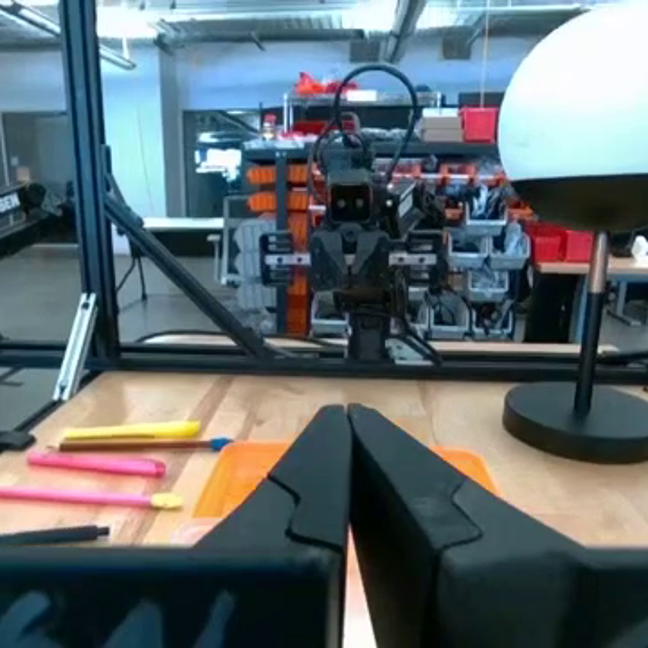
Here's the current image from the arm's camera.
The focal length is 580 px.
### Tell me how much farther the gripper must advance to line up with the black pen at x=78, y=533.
around 24.8 centimeters

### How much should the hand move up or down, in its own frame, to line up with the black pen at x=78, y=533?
down: 23.6 centimeters

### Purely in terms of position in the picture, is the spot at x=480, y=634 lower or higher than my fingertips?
lower

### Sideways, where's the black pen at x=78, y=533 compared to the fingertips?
left: 16.4 centimeters

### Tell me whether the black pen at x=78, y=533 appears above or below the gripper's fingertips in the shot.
below

